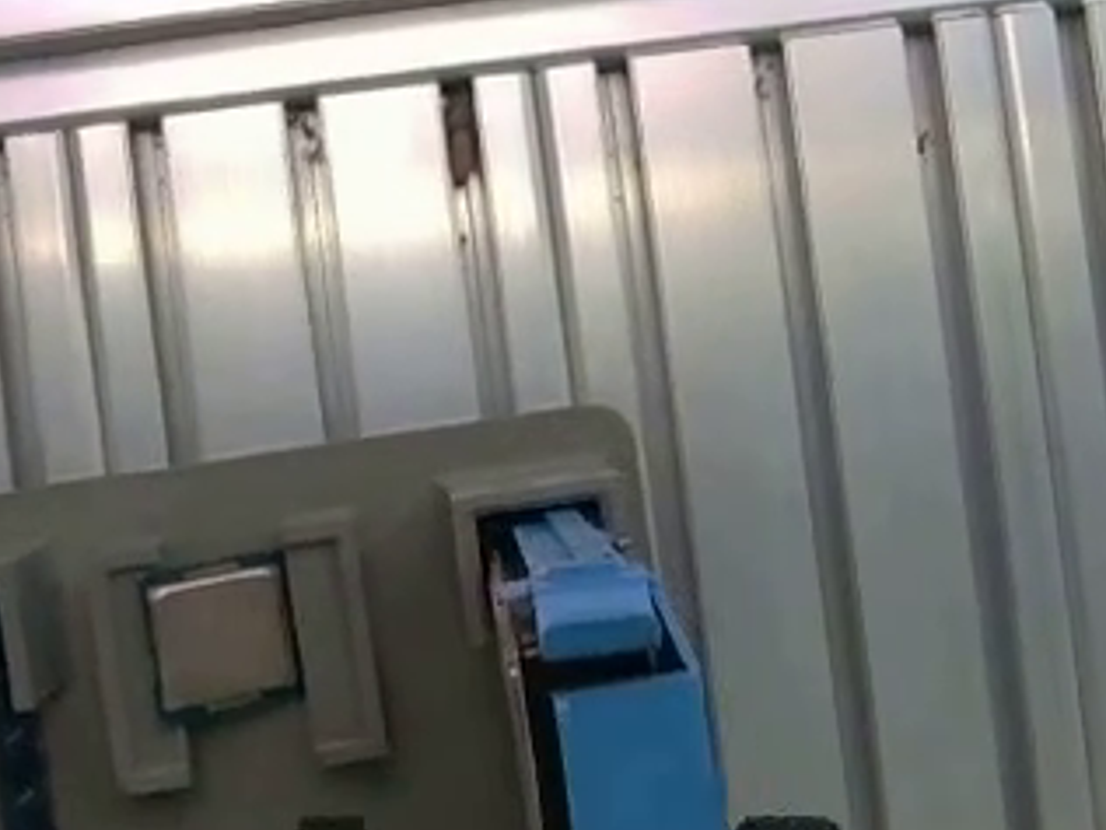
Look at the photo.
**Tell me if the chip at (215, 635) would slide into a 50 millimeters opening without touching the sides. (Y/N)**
Y

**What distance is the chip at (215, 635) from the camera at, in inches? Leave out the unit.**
13.1

